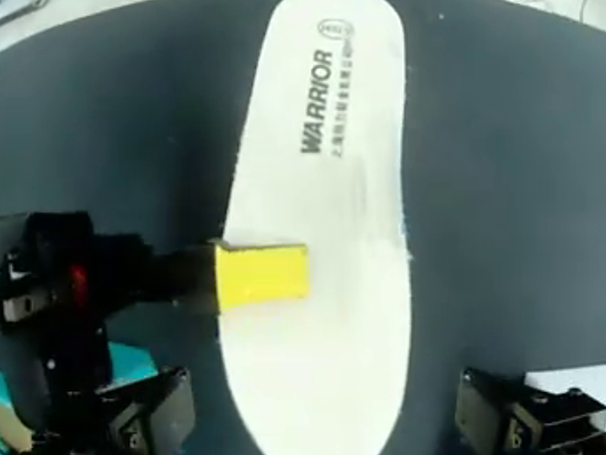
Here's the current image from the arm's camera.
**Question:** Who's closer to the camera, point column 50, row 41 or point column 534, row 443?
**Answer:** point column 534, row 443

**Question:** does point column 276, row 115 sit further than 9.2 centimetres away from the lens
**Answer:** yes

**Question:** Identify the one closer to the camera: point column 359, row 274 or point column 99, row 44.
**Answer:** point column 359, row 274

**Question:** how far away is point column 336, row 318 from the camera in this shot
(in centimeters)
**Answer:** 15.5

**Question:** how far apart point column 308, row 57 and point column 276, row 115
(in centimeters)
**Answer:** 3.2

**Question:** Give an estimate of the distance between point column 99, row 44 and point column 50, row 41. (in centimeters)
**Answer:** 9.9

